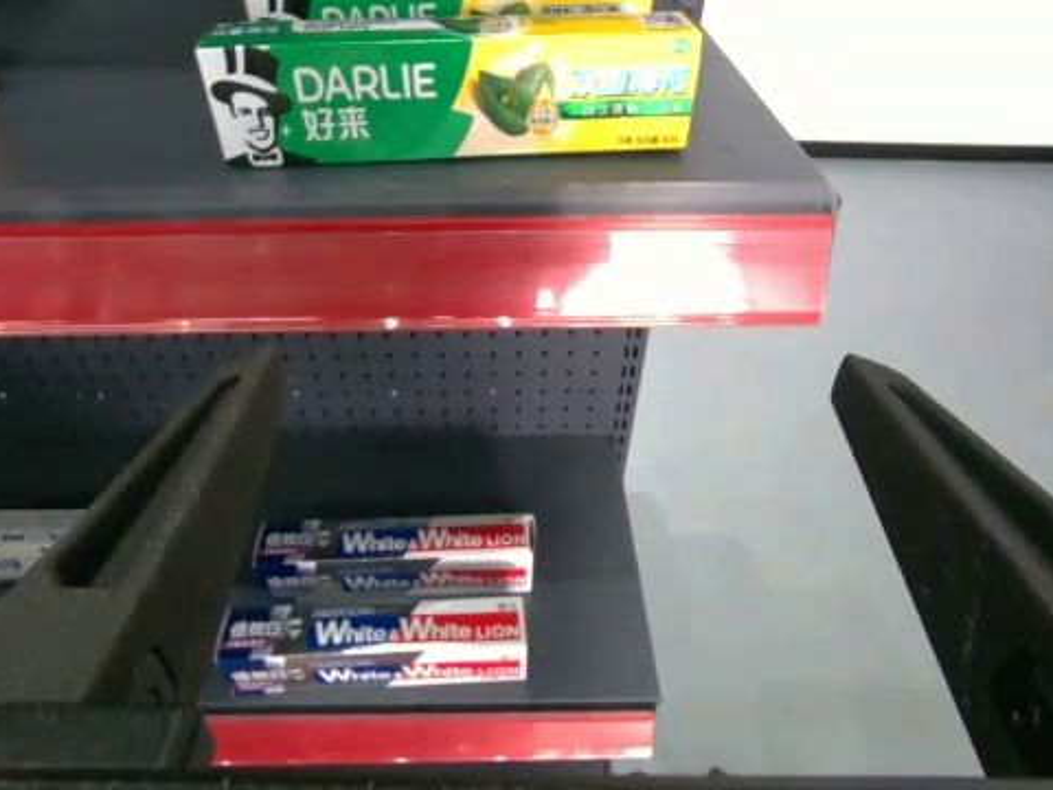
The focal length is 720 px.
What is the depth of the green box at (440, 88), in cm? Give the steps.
True size: about 18.6 cm
Edge pixels: (207, 93), (699, 84)
Size in the image = sqrt((699 - 207)^2 + (93 - 84)^2) = 492 px
Distance = focal length * true size / size in the image = 720 * 18.6 / 492 = 27.2 cm
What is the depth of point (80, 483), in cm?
71.3
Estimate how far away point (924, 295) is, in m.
1.604
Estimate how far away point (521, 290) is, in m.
0.265
